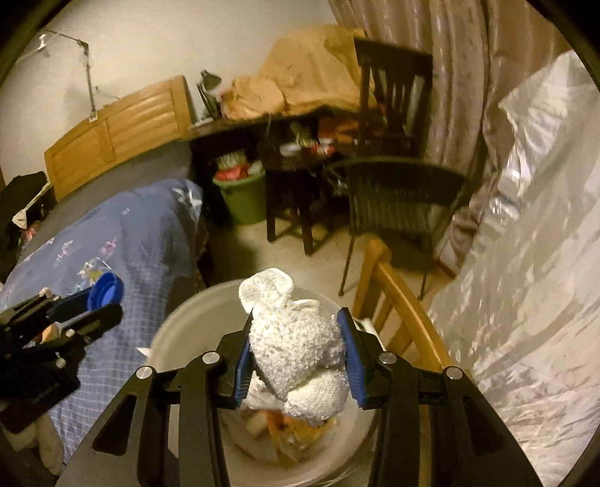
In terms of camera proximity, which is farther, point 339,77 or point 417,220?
point 339,77

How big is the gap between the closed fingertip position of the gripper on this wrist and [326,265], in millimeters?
935

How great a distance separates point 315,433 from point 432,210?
0.962 m

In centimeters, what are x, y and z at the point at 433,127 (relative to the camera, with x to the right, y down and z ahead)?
(55.7, -53.7, 73.9)

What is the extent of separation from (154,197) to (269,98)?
2.861 ft

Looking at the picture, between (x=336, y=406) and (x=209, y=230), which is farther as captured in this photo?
(x=209, y=230)

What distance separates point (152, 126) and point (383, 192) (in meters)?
1.700

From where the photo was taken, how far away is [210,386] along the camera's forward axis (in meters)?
0.062

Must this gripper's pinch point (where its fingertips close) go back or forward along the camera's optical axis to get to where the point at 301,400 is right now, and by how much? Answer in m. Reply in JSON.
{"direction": "back", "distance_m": 0.049}

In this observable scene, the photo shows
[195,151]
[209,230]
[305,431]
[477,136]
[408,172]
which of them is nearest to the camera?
[305,431]

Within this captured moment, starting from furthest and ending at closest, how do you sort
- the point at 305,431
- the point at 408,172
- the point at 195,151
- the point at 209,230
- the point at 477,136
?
the point at 209,230, the point at 195,151, the point at 477,136, the point at 408,172, the point at 305,431

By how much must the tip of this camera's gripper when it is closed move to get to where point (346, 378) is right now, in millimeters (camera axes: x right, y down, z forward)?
(19, 17, -39)

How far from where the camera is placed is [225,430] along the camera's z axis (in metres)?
0.296

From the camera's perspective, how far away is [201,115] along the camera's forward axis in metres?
1.429

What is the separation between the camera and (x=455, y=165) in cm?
72.0

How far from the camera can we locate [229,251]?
3.822 ft

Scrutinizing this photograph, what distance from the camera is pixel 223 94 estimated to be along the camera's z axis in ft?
4.232

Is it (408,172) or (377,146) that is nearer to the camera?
(408,172)

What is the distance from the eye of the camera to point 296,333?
89 millimetres

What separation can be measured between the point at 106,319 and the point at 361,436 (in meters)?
0.218

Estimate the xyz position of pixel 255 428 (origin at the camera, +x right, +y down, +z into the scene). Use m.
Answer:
(-0.073, 0.278, 0.290)

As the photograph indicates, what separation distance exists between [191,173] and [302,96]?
702 mm

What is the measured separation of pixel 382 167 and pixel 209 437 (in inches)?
22.97

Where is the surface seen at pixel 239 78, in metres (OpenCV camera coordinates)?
(-0.412, -1.209, 1.182)

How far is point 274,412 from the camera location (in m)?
0.304

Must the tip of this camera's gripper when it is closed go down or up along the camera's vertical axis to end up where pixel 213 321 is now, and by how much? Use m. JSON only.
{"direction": "down", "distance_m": 0.056}

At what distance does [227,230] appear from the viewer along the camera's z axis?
4.267 feet
